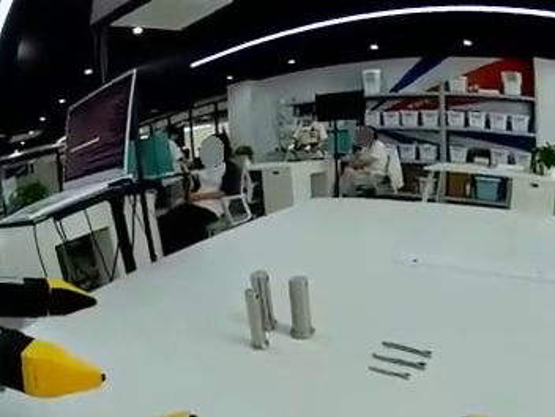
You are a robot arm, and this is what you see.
What distance separates the surface at x=290, y=264 from the surface at x=456, y=56? No need to be exact. Say it as you would aloud. five thousand five hundred sixty-six millimetres
Compare the depth of the surface at x=350, y=149 and the surface at x=290, y=264; which is closer to the camera? the surface at x=290, y=264
Which object lies further away from the lens, the surface at x=549, y=166 or the surface at x=456, y=56? the surface at x=456, y=56
Answer this for the image: the surface at x=287, y=310 closer to the camera than the surface at x=461, y=239? Return a boolean. true
